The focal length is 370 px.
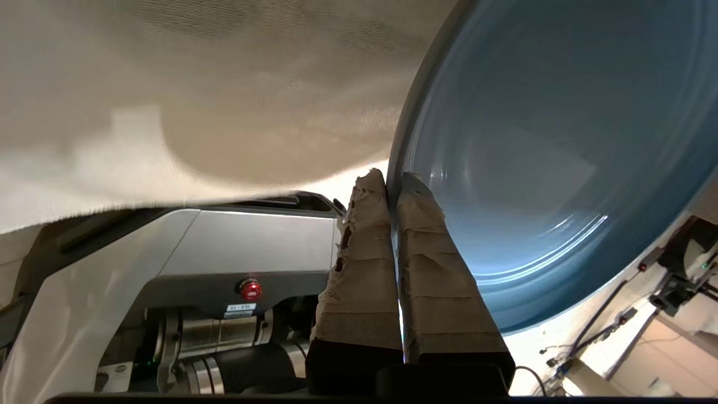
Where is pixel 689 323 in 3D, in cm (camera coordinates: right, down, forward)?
(240.5, 87.2, 263.7)

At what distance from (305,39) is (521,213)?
0.143 metres

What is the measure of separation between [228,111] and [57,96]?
6.1 cm

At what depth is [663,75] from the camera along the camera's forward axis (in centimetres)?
18.0

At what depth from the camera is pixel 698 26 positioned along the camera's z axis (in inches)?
6.51

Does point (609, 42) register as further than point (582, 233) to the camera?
No

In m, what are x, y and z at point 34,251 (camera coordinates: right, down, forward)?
(-0.363, 0.052, 0.403)

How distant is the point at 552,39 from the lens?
154 mm

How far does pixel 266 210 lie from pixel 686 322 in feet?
11.282

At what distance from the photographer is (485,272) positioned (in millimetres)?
201

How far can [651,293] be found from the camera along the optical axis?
2.558 m

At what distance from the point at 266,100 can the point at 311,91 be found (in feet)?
0.069

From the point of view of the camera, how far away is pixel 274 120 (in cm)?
18.1

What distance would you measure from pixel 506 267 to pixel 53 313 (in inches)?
17.63

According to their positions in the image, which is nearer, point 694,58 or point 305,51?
point 305,51

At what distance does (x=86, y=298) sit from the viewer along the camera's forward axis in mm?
384

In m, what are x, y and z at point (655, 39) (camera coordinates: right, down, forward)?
(0.138, -0.077, 0.169)

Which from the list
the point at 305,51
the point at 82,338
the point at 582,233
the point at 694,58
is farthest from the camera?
the point at 82,338

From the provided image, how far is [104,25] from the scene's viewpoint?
114 mm

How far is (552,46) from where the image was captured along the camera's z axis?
0.156 meters

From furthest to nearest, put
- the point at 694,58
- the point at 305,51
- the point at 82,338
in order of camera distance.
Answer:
the point at 82,338
the point at 694,58
the point at 305,51

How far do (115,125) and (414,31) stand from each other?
134 millimetres

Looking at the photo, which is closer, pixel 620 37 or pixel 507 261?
pixel 620 37
